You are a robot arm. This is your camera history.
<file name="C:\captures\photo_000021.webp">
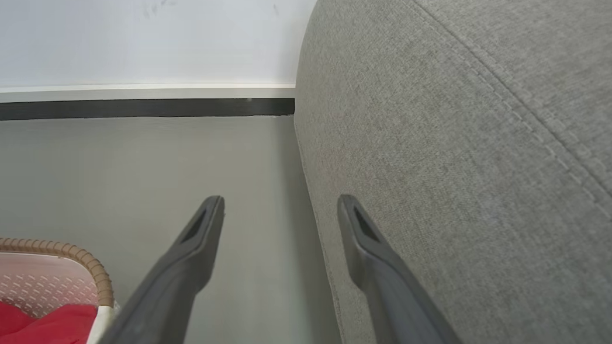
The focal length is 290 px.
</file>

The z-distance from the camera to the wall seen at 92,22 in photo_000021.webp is 418 mm.
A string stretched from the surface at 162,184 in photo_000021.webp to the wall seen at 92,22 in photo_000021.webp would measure 264 mm.
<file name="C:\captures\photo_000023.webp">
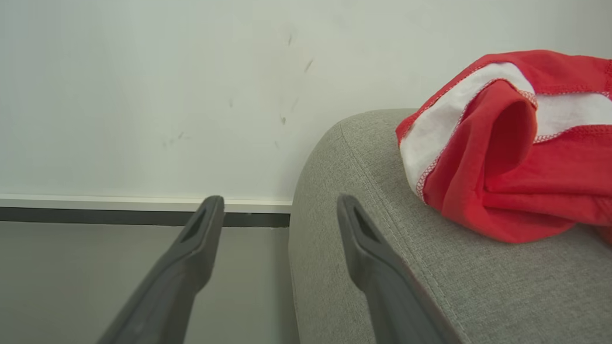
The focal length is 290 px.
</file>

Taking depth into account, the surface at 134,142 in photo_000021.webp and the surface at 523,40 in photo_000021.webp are 538 mm apart.
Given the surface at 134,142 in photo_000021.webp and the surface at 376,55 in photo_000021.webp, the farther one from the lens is the surface at 134,142 in photo_000021.webp.
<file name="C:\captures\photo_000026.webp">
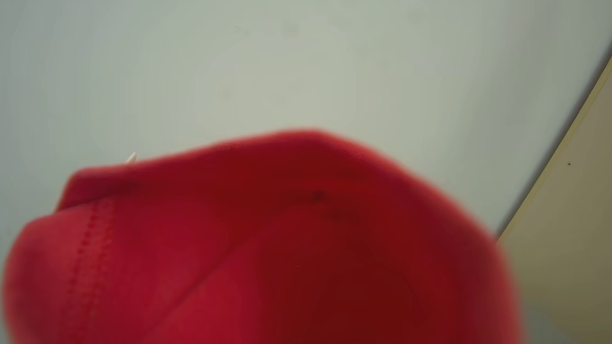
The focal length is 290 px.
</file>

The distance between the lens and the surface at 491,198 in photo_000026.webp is 705 mm.
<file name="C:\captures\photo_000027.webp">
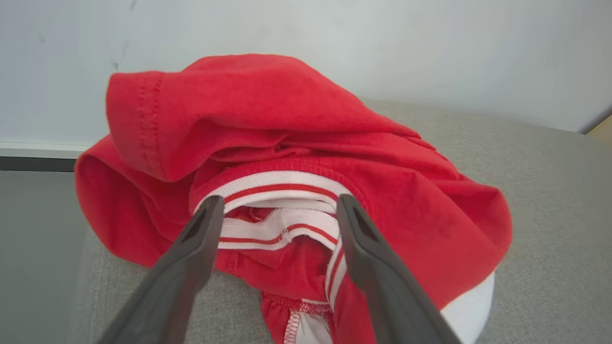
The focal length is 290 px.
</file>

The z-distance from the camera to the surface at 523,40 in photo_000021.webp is 133 mm.
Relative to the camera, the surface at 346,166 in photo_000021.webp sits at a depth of 209 mm.
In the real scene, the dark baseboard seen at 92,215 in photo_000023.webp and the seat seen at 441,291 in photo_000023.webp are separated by 630 mm, point to point.
